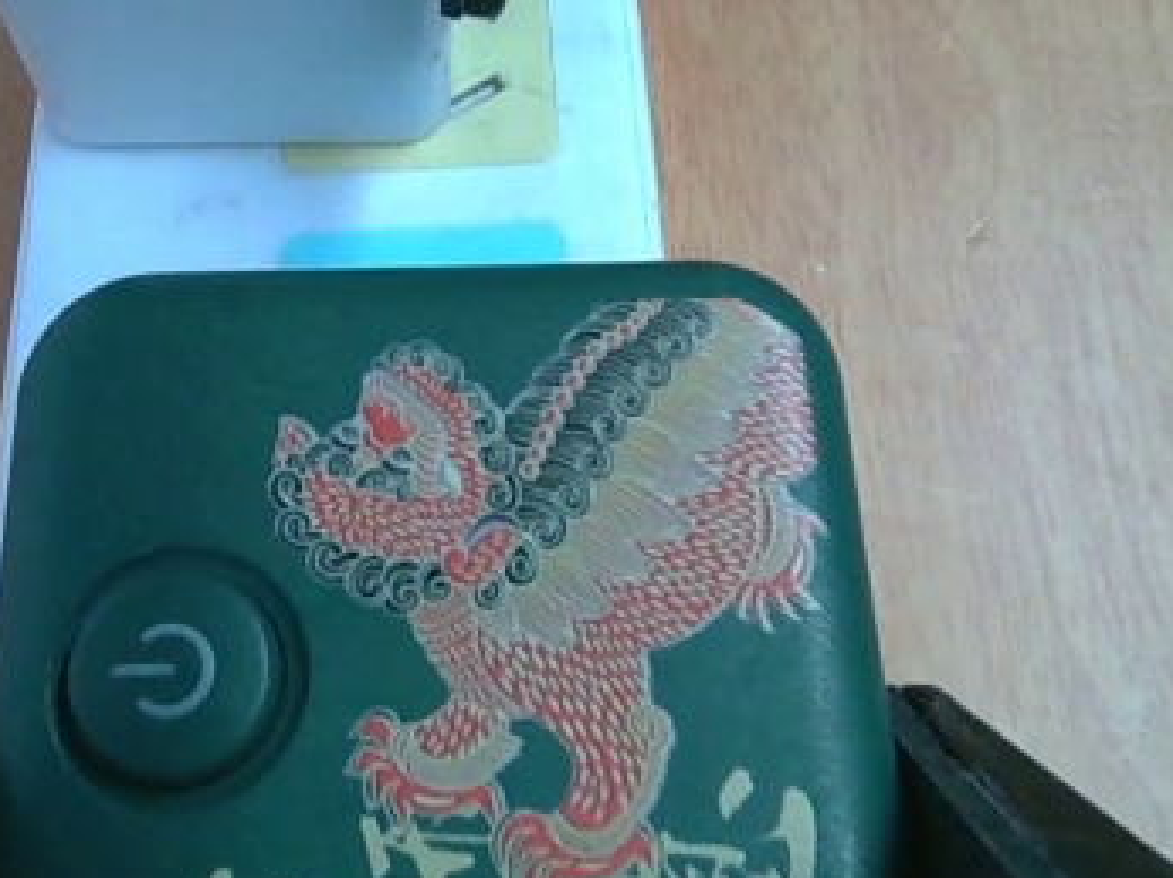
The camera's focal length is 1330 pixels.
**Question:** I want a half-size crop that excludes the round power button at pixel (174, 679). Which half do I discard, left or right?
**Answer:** Left

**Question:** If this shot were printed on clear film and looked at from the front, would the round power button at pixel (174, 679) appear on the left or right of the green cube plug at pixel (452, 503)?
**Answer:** Left

